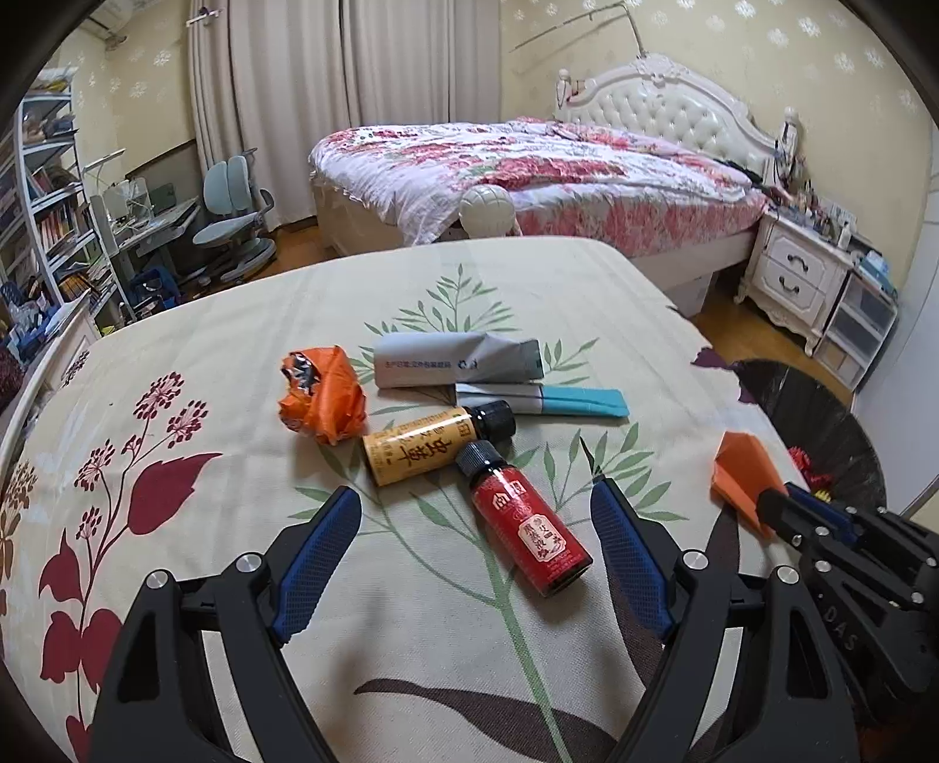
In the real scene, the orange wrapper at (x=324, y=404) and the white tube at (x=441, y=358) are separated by 6.6 centimeters, point to point.
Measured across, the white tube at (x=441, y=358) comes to 2.5 centimeters.
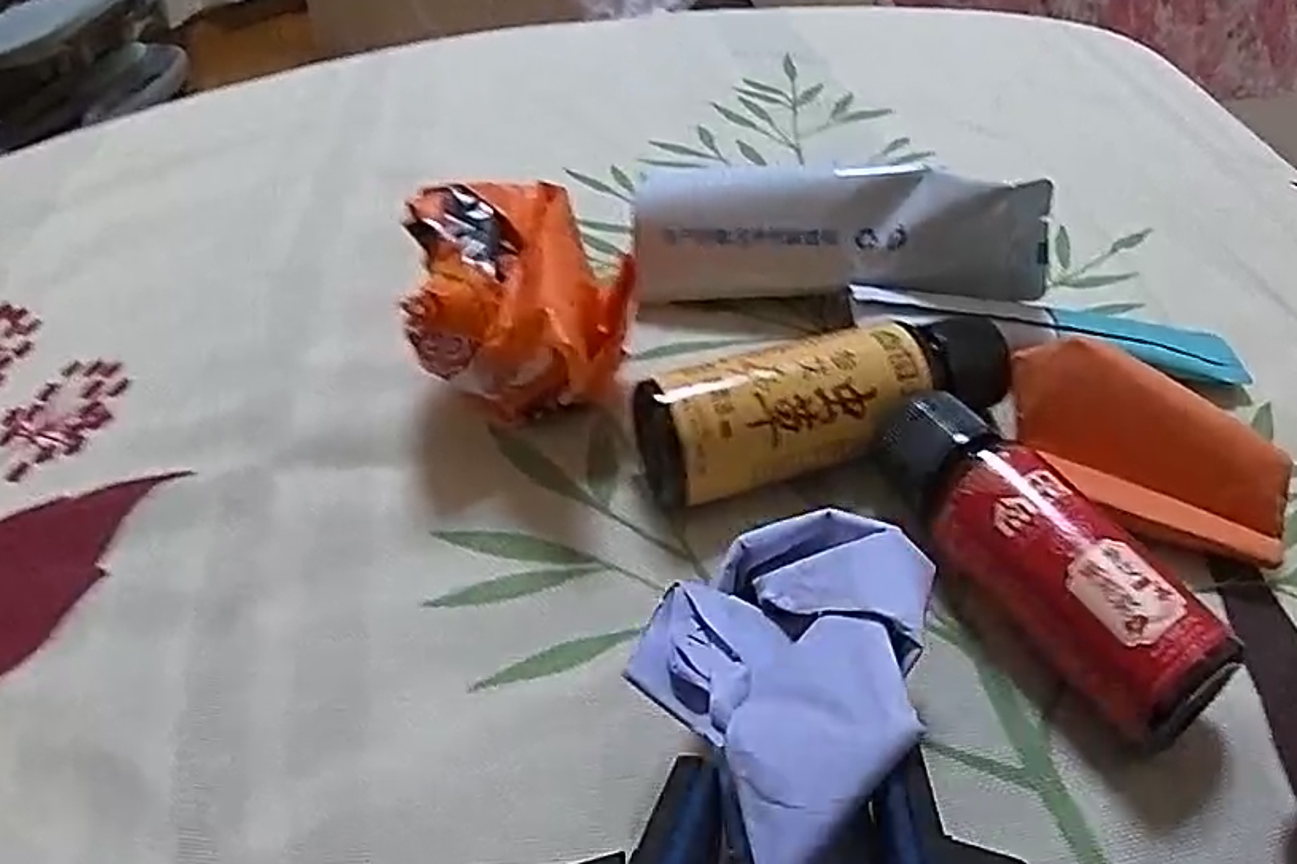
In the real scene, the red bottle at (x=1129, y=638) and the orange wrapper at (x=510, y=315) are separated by 11.3 centimeters, point to point.
